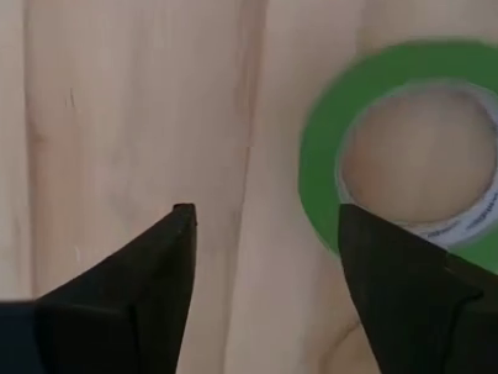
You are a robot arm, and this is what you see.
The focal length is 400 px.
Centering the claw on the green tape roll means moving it 5 inches right and 2 inches down.
